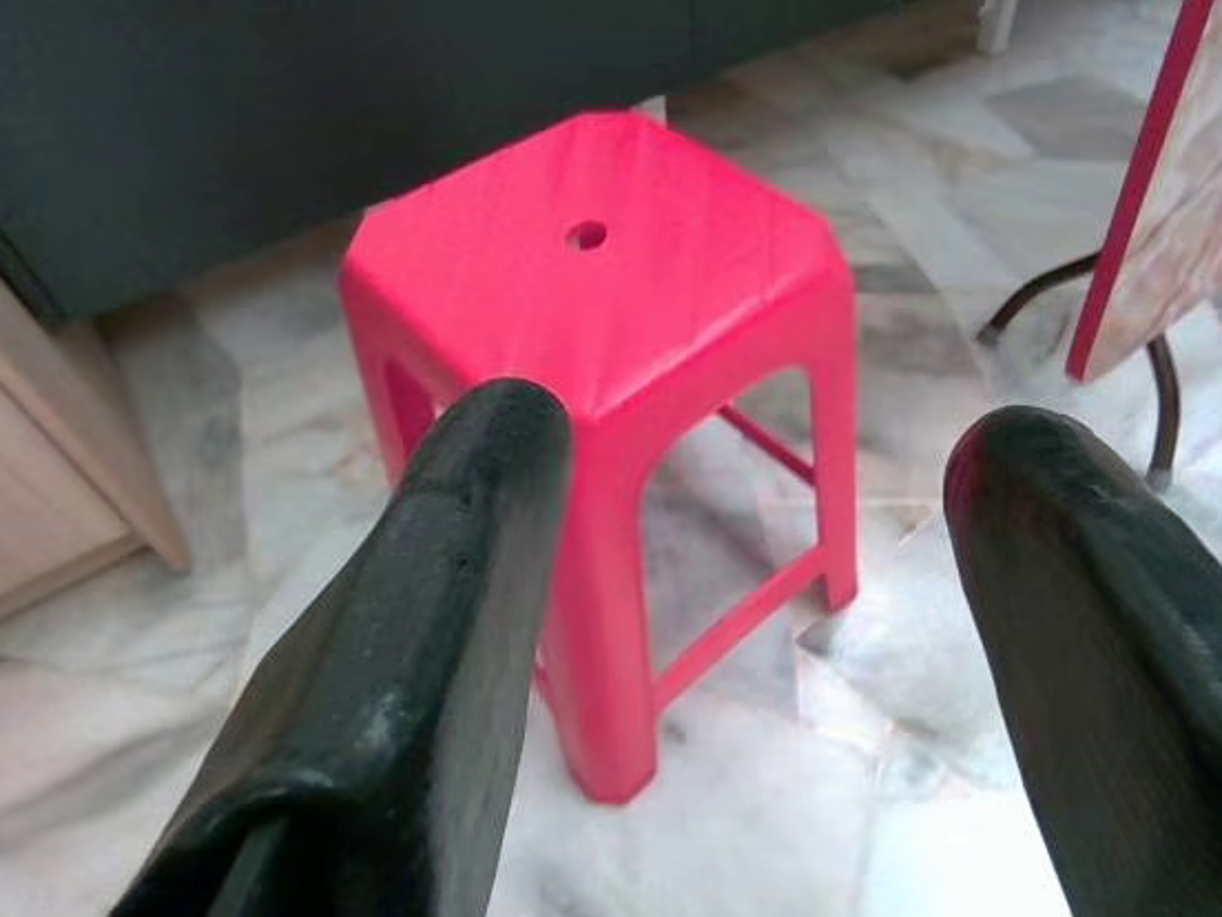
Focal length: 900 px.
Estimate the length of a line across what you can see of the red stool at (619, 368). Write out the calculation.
Physical span ≈ 45.7 cm
Opposite edges: (491, 157), (769, 613)
Apparent span = √((769 - 491)² + (613 - 157)²) = 534 px
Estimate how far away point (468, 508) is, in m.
0.072
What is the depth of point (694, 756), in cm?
83.2
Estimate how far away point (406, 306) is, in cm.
58.7
